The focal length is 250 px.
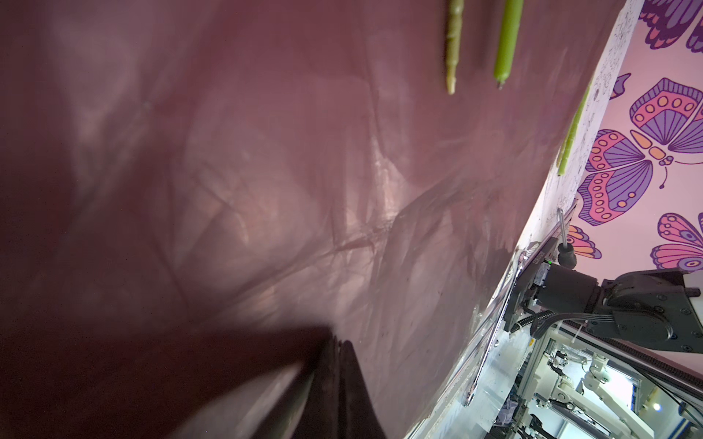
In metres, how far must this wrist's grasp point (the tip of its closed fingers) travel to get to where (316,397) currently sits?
0.026

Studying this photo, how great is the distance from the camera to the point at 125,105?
0.129 feet

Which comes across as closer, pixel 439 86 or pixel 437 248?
pixel 439 86

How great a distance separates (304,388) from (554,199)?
0.417m

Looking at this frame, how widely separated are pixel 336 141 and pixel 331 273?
4.1 cm

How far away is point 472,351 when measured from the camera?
265 millimetres

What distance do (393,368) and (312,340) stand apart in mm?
76

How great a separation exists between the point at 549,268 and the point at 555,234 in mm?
136

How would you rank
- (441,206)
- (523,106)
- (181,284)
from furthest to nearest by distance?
(523,106)
(441,206)
(181,284)

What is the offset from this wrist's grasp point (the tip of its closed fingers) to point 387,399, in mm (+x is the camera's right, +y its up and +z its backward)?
(31, -51, -51)

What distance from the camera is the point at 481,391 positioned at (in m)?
0.378

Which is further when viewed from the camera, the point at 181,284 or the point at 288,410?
the point at 288,410

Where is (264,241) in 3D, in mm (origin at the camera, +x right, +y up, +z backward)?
(-18, -6, -62)

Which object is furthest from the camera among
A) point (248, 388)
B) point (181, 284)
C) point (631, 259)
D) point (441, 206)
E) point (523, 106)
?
point (631, 259)

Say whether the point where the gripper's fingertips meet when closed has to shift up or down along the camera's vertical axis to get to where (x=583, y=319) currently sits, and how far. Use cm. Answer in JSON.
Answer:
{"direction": "down", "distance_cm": 7.3}

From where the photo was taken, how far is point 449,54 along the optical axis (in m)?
0.079

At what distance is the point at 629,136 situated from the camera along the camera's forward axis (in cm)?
46.6

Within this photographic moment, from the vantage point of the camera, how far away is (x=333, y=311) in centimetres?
8.9

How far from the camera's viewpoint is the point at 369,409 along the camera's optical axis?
6.4cm

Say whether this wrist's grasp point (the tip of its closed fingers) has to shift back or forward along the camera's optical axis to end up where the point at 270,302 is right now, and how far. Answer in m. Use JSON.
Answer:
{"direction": "back", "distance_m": 0.025}

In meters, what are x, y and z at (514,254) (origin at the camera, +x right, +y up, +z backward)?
(0.199, -0.042, -0.276)

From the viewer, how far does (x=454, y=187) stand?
4.54 inches

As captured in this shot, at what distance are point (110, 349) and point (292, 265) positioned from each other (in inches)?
1.57

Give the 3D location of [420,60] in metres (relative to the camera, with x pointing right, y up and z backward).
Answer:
(0.025, 0.043, -0.074)

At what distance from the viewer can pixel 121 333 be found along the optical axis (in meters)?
0.048

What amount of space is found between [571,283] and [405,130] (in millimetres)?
404

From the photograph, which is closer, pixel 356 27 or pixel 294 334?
pixel 356 27
